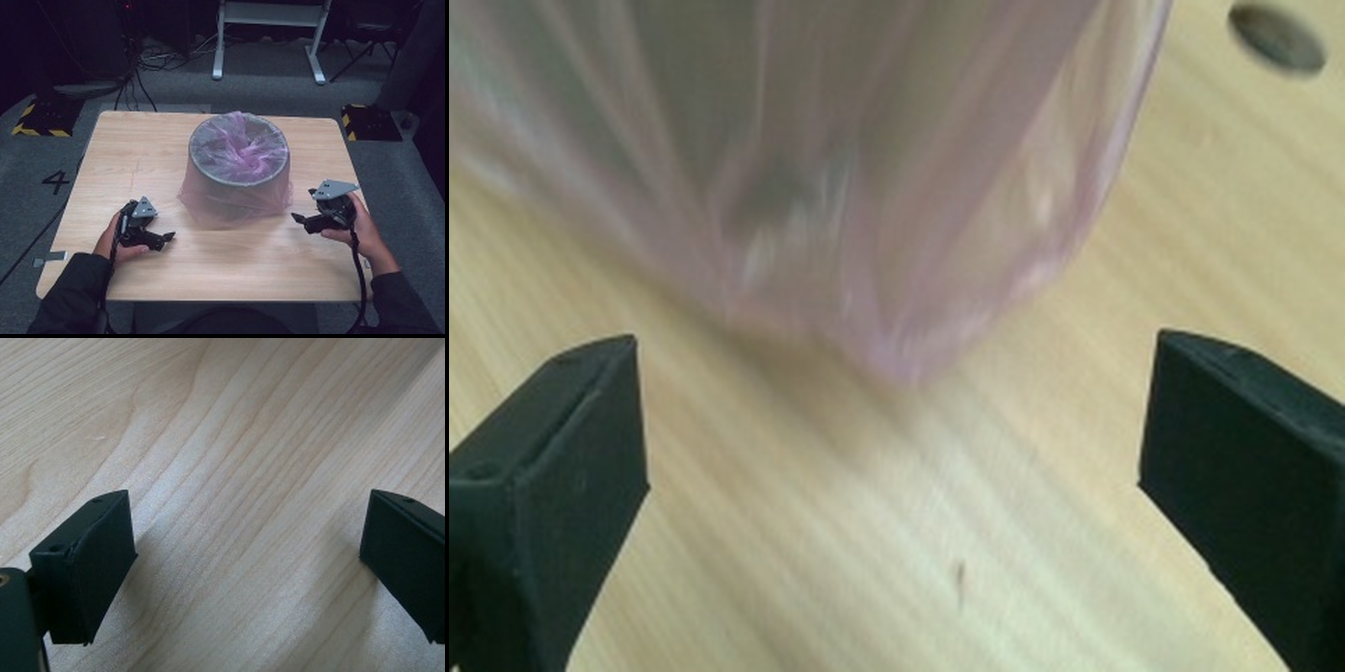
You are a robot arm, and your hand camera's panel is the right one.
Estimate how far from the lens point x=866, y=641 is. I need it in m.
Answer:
0.166 m
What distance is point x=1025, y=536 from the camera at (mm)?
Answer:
189 mm
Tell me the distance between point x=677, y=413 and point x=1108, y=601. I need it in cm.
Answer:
12.1 cm
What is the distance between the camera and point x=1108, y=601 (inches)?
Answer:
7.4 in
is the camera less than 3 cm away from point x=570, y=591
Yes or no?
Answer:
no
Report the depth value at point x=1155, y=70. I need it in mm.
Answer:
303 mm
